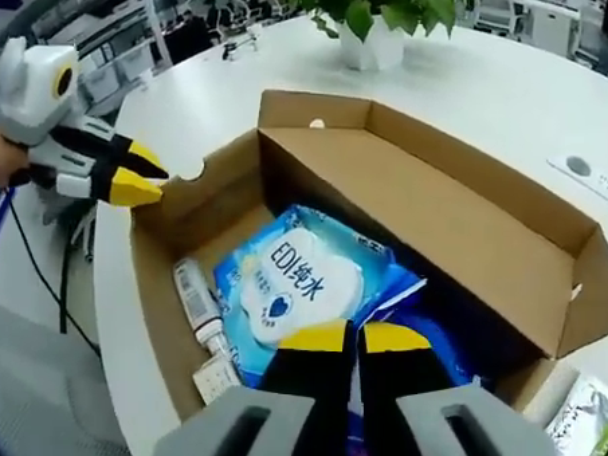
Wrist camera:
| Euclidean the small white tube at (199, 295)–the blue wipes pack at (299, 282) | 11.1 cm |
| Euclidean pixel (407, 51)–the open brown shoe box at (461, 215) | 59.9 cm |
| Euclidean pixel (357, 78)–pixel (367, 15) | 15.9 cm |
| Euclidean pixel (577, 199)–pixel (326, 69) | 57.4 cm |
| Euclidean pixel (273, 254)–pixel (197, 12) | 680.5 cm |
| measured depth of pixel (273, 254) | 20.5 cm |
